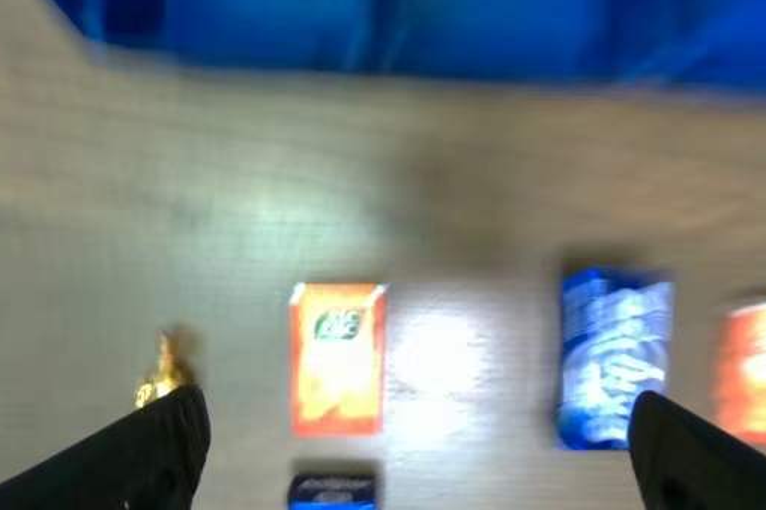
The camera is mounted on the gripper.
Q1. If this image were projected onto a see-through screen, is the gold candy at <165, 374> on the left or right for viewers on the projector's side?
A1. Left.

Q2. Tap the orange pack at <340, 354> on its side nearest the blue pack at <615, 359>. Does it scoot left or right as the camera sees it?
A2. Left.

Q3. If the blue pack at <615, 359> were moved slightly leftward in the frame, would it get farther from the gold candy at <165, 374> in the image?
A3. No.

